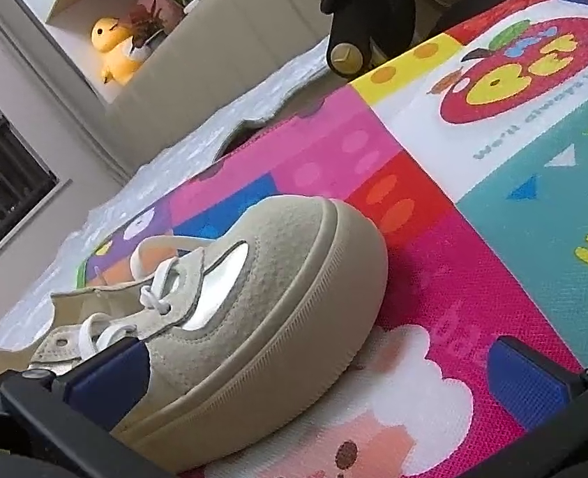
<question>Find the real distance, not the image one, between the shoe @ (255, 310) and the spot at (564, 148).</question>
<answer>14.9 cm</answer>
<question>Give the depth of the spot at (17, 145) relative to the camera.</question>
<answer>276.0 cm</answer>
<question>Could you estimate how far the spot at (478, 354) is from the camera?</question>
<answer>16.2 cm</answer>
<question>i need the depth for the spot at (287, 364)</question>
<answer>18.4 cm</answer>
